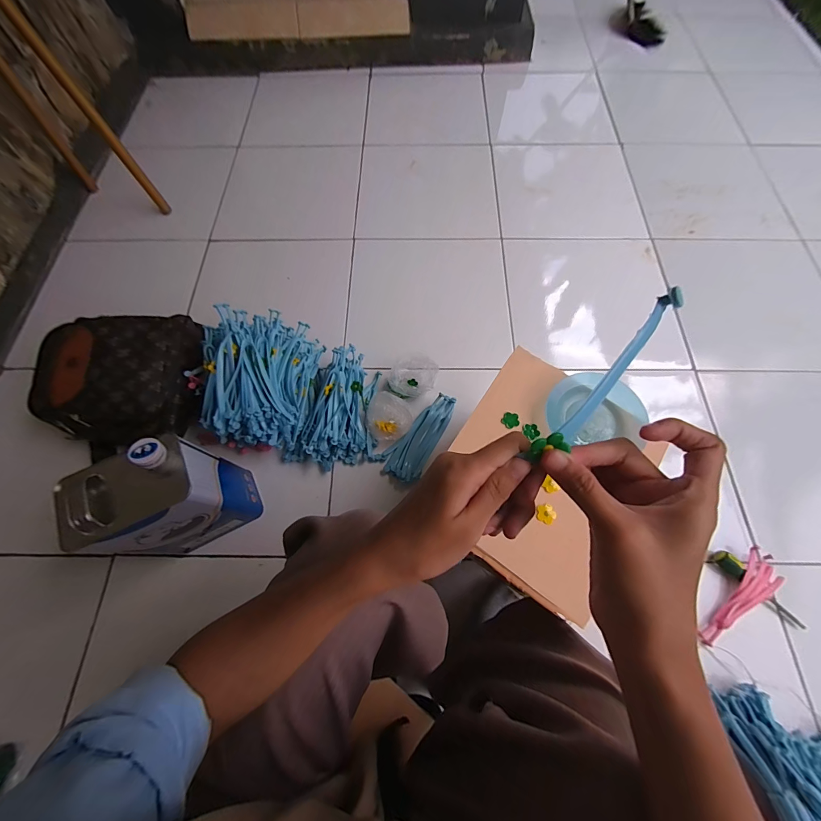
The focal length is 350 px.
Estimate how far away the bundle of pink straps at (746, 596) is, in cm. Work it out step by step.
Edge pixels: (764, 556), (708, 646)
Physical span ≈ 18.6 cm
Apparent span = √((764 - 708)² + (646 - 556)²) = 106 px
Depth = focal length × physical span / apparent span = 350 × 18.6 / 106 = 61.4 cm
